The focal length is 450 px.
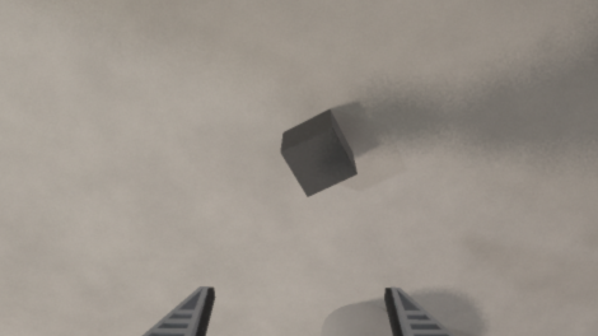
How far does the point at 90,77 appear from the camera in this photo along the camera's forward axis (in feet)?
0.85

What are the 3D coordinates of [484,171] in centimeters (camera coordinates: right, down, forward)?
(11.7, 0.2, 28.1)

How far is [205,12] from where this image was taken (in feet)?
0.80

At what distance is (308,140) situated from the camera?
0.24 metres

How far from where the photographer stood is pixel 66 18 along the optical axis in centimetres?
24.6

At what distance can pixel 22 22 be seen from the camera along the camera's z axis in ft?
0.81

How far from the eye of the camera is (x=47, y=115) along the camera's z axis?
0.27 meters

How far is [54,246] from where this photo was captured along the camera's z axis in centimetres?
31.2

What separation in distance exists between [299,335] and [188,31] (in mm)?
236

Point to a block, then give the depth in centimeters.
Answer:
[318, 153], 24.3 centimeters

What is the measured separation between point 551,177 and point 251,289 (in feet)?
0.71

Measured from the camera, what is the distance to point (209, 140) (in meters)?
0.28

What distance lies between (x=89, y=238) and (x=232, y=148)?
124mm

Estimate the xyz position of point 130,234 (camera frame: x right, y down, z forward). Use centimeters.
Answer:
(-11.6, 4.6, 30.6)
